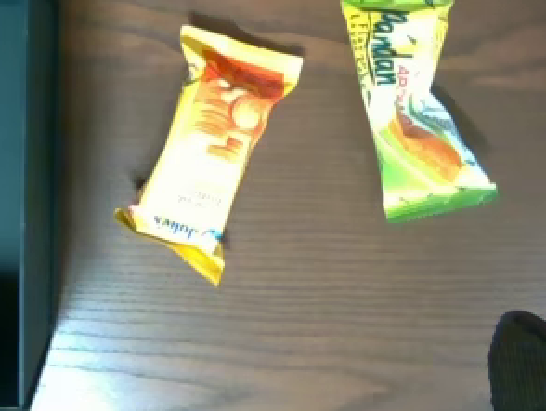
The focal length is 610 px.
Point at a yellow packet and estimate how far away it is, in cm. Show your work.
Position in the image: (242, 77)
Edge pixels: (170, 246), (243, 43)
Span in pixels = sqrt((243 - 170)^2 + (246 - 43)^2) = 216 px
Real span: about 10.9 cm
Depth = focal length * real span / span in pixels = 610 * 10.9 / 216 = 30.8 cm
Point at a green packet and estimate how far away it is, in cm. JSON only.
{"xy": [437, 181], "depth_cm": 30.8}
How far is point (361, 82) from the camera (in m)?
0.32
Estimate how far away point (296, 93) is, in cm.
32.7
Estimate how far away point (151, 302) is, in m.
0.33
